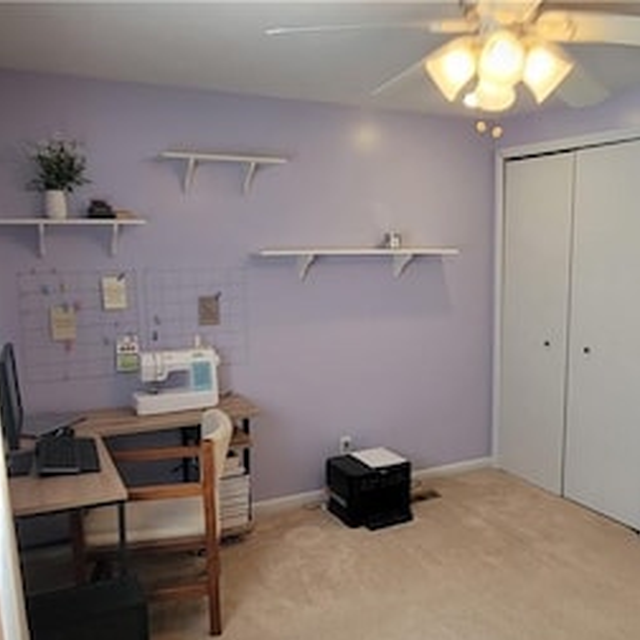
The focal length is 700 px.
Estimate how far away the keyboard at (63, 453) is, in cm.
256.7
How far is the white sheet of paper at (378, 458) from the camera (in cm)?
389.1
